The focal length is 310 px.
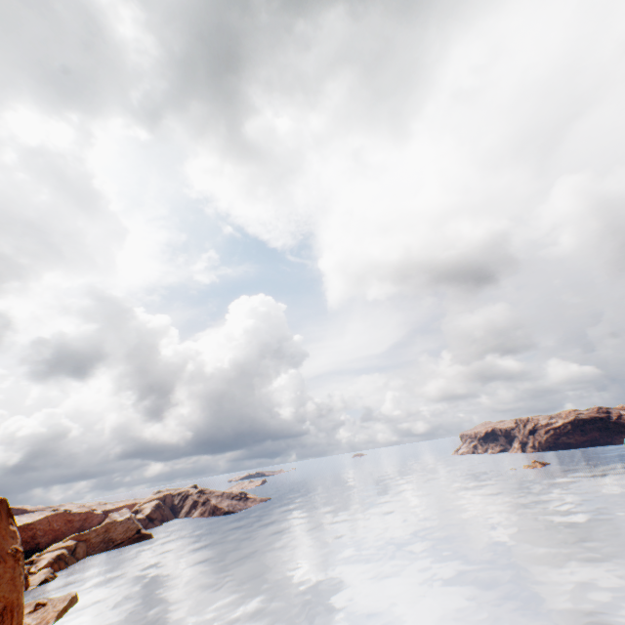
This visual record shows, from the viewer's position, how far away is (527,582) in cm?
3672

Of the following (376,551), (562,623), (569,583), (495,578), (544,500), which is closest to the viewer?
(562,623)

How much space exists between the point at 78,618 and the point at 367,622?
45268 millimetres

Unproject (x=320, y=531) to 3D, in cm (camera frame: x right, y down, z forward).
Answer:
(192, 5078, 7238)

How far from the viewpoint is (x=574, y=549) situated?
141 ft

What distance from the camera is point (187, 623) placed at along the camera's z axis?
133ft

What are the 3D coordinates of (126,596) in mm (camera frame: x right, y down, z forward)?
(-31607, 48199, 53094)

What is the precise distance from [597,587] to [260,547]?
58.7m

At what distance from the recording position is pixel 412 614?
3412cm

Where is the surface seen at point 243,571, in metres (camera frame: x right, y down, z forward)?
(-12.20, 45.94, 55.38)

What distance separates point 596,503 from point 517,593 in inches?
1620

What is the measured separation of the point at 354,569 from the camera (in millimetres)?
48406

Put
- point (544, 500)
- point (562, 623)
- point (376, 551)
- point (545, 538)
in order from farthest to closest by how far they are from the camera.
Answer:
point (544, 500) → point (376, 551) → point (545, 538) → point (562, 623)

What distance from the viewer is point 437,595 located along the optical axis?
3716 cm

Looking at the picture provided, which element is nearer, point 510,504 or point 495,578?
point 495,578

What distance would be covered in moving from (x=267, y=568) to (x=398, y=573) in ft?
79.1

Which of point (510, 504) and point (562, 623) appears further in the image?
point (510, 504)

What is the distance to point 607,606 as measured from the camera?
30.2 meters

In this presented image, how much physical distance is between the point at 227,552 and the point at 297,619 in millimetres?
39490

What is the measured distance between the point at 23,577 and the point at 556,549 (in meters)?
68.7

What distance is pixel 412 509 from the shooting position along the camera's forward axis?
259 ft

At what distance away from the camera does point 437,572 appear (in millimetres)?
42875

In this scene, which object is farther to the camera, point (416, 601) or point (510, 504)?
point (510, 504)
